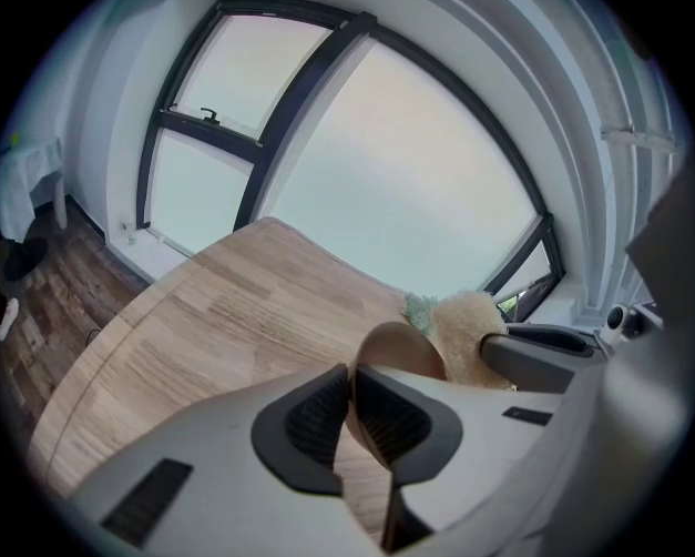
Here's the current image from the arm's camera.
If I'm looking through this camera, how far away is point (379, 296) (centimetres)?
52.6 centimetres
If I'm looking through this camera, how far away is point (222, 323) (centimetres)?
19.2 centimetres
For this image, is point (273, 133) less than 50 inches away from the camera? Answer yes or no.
yes
